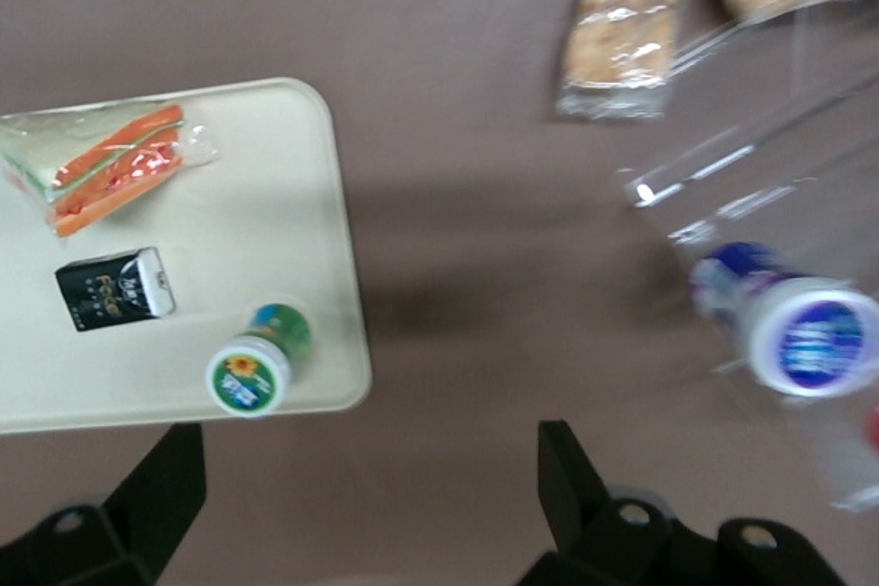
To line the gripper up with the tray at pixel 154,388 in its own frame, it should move 0.213m to the left and 0.123m down.
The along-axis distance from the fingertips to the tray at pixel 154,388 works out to 0.318m.
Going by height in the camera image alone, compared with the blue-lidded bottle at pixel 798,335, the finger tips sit lower.
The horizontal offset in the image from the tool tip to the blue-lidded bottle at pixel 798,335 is 0.188m to the right.
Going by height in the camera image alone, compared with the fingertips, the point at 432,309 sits higher.
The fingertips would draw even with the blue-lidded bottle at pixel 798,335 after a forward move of 0.108m.
